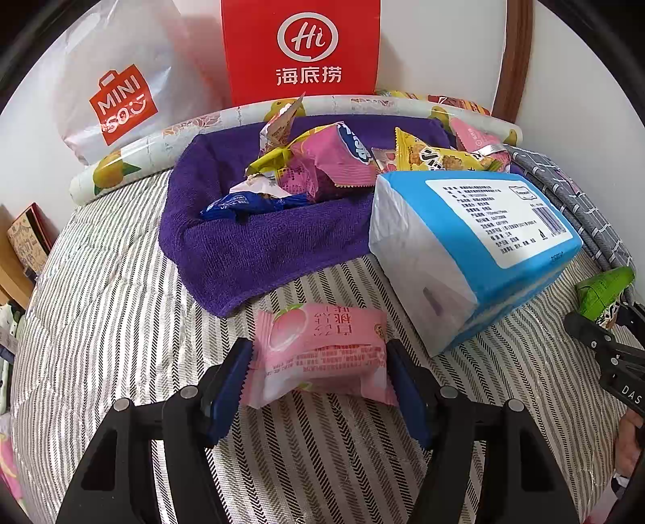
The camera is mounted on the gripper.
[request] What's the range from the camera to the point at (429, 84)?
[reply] Approx. 15.5in.
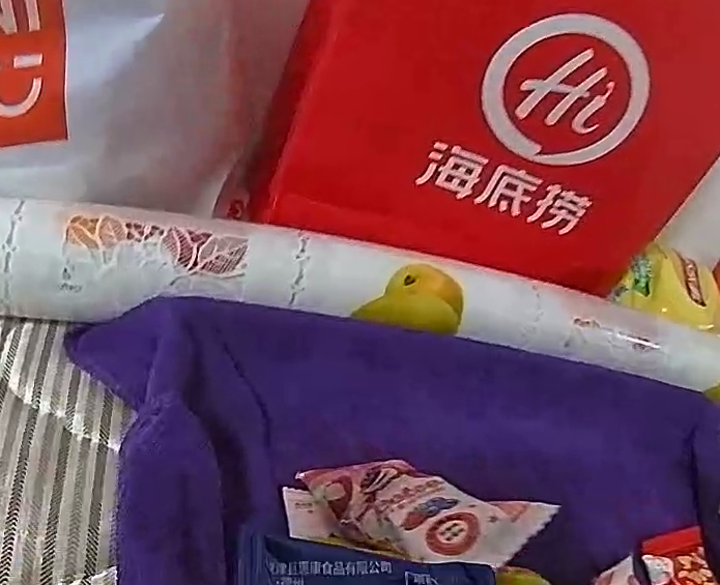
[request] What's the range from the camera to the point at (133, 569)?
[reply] Approx. 6.3in.
